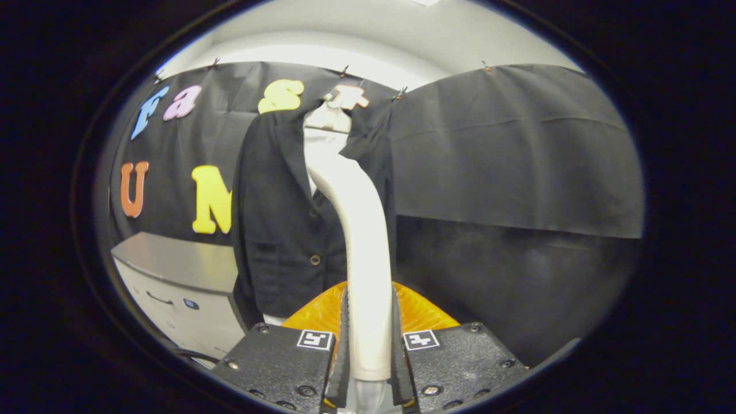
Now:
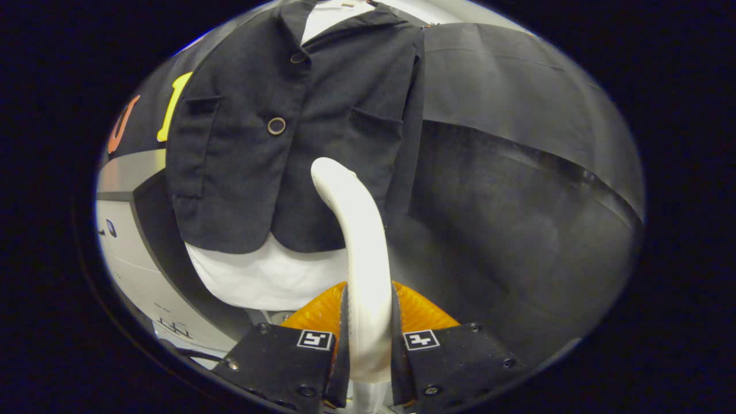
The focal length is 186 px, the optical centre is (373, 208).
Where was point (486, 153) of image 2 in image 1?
[449, 234]
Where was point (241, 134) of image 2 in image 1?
[296, 264]
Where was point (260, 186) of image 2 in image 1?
[313, 289]
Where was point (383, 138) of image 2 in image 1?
hidden
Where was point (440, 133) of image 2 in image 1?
[415, 222]
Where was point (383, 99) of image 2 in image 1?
hidden
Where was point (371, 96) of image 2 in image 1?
hidden
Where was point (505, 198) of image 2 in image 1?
[467, 263]
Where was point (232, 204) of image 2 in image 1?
[298, 299]
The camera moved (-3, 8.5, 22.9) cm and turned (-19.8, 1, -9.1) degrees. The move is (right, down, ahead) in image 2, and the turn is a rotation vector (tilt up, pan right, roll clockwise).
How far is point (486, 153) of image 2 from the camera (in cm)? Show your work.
In image 1: (449, 234)
Lens distortion: too large to triangulate
Depth by eye: about 36.8 cm
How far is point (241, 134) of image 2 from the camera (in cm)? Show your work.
In image 1: (296, 264)
Lens distortion: too large to triangulate
Depth by eye: about 16.2 cm
